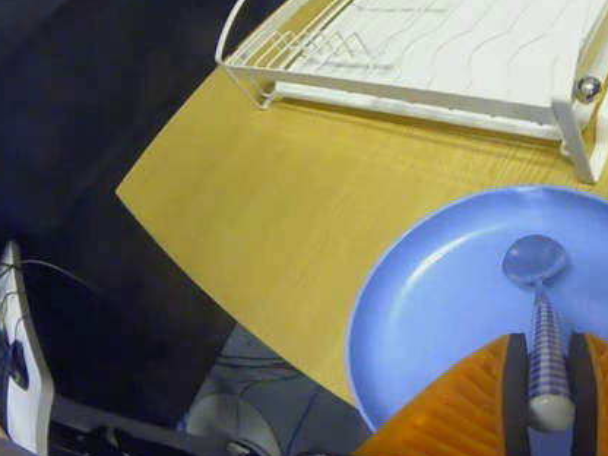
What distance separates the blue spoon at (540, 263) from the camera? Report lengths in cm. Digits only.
23

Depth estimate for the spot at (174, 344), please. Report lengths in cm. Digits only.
137

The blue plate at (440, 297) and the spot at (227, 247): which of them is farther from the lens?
spot at (227, 247)

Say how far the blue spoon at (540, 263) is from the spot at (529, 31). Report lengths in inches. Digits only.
10

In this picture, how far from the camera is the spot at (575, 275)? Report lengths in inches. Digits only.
9

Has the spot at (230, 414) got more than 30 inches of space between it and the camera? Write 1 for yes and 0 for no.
1

